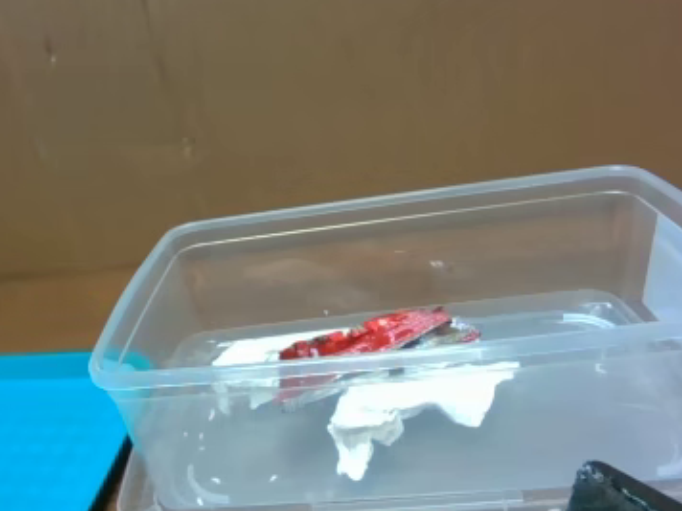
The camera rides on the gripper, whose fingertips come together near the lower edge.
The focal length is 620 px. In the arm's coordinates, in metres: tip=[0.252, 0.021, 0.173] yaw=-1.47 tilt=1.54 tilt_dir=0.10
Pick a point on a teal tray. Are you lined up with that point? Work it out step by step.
Teal tray: pixel (10, 412)
Going straight down, the gripper lands: below the image
Gap right in the image ≈ -0.226 m
Gap up in the image ≈ 0.290 m
Image right, in the arm's axes = (cos(yaw), sin(yaw)) = (cos(-1.47), sin(-1.47)) = (0.101, -0.995)
Image up, in the arm's axes = (-sin(yaw), cos(yaw)) = (0.995, 0.101)
Move = gap right * image right + gap up * image up = -0.226 * (0.101, -0.995) + 0.290 * (0.995, 0.101) = (0.266, 0.254) m
New position = tip + move = (0.252, 0.021) + (0.266, 0.254) = (0.518, 0.275) m
Distance to move = sqrt(0.266^2 + 0.254^2) = 0.368 m
Lined up (within 0.02 m)? 0.368 >= 0.02, so no
